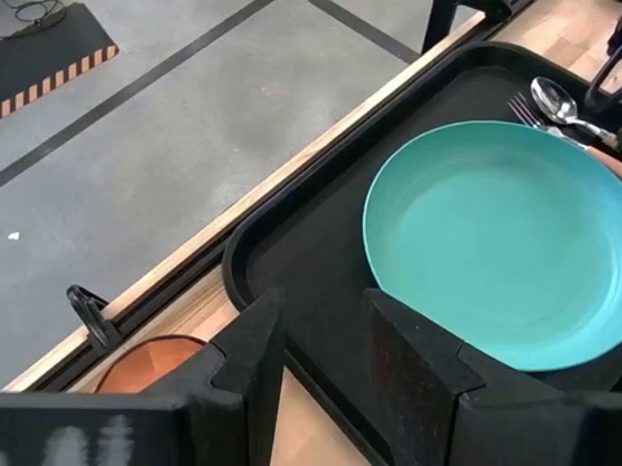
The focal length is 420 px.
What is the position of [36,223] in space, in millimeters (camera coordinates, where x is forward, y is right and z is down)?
(1517, -1030, -37)

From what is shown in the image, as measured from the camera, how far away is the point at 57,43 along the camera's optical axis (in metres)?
1.983

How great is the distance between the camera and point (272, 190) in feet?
1.499

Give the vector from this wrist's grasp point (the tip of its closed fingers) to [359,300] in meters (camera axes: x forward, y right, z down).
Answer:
(0.300, 0.042, 0.046)

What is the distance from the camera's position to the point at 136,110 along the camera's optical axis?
1.755 meters

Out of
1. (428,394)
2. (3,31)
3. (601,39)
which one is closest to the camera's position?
(428,394)

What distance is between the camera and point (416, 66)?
0.534 metres

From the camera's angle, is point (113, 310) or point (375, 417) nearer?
point (375, 417)

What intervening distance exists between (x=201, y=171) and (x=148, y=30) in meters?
0.931

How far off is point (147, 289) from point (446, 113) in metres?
0.390

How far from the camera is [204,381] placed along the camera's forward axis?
0.059m

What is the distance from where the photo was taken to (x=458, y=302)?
0.397m

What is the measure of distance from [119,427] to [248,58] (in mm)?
2008

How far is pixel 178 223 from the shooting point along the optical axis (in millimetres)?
1482

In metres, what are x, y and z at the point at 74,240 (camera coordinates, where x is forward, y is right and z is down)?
(1.472, -0.857, 0.026)

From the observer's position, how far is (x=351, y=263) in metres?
0.427

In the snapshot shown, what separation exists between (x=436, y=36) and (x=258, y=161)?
1.046 metres

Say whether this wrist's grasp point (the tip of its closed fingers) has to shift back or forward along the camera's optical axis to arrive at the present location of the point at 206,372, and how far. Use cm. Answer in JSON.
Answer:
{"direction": "back", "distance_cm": 4.8}

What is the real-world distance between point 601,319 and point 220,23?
2.056 m

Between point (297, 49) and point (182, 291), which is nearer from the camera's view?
point (182, 291)

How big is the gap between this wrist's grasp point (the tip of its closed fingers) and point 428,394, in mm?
43

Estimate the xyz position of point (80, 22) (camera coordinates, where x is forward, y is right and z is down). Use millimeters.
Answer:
(2040, -1154, -1057)

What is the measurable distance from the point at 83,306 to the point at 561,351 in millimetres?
424

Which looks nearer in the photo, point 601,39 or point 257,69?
point 601,39

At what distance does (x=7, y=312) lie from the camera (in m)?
1.356

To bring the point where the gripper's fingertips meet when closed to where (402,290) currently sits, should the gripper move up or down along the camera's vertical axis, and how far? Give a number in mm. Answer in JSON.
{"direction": "down", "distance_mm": 34}

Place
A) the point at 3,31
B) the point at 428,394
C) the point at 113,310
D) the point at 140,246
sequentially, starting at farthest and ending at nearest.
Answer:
the point at 3,31 → the point at 140,246 → the point at 113,310 → the point at 428,394
